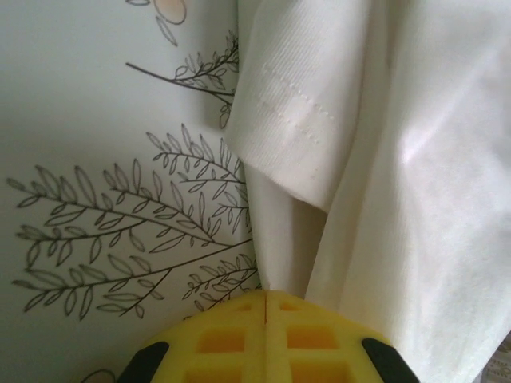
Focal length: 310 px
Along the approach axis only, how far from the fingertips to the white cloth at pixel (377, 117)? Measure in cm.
about 3.7 cm

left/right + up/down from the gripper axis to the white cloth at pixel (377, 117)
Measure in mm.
39 mm to the right / 49 mm up

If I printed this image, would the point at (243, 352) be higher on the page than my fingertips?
no

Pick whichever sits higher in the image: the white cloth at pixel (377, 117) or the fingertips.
the white cloth at pixel (377, 117)

